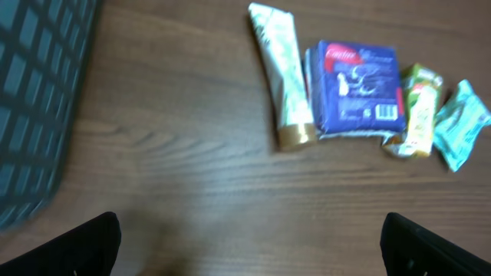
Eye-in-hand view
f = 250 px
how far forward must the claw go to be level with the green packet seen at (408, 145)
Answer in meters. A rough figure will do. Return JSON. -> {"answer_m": 0.24}
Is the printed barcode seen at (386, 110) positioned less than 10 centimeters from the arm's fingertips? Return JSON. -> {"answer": false}
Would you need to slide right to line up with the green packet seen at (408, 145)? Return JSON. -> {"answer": true}
